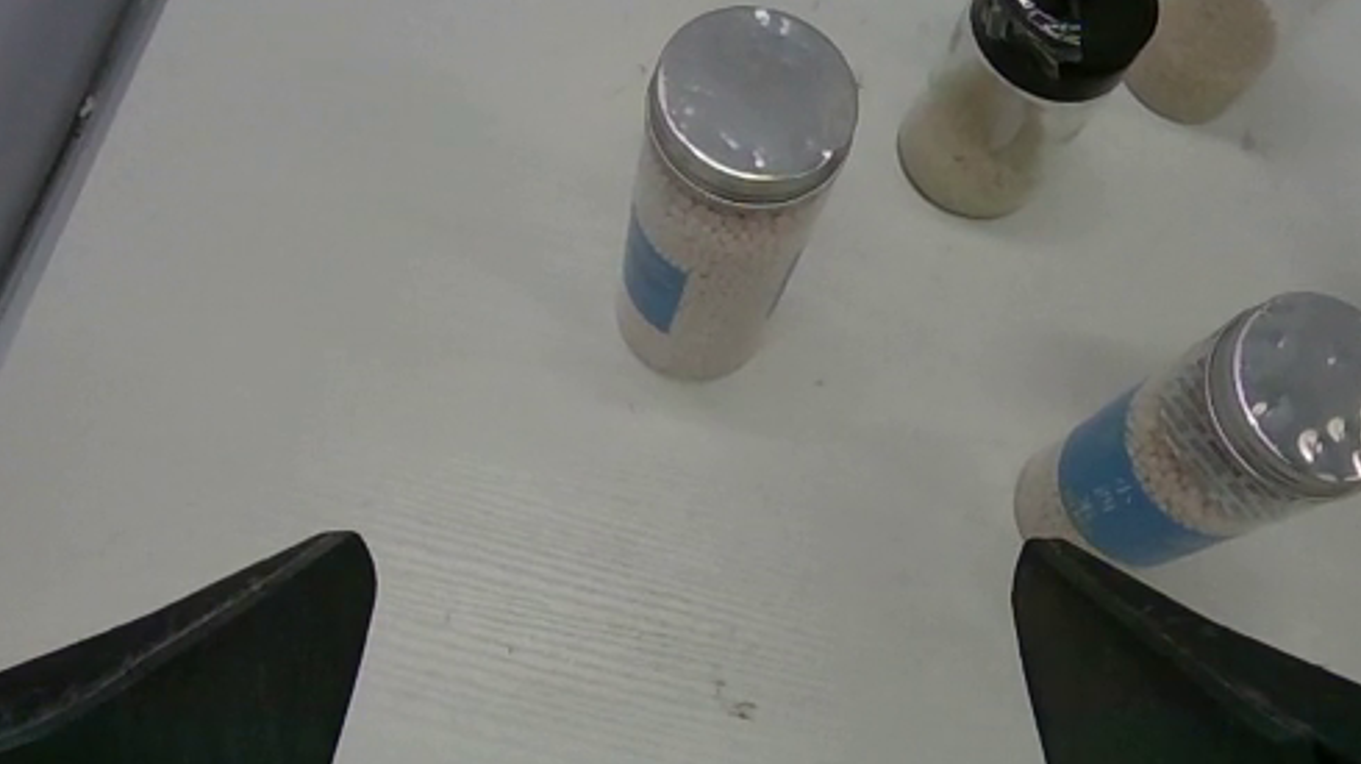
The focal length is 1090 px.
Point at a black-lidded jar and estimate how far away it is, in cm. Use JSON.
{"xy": [1062, 12], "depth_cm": 36.3}
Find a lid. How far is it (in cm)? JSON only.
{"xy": [754, 93], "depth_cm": 28.7}
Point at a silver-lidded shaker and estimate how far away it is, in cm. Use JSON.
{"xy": [1284, 412], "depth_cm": 28.5}
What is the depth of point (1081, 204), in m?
0.47
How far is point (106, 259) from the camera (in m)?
0.40
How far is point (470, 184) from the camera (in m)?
0.43
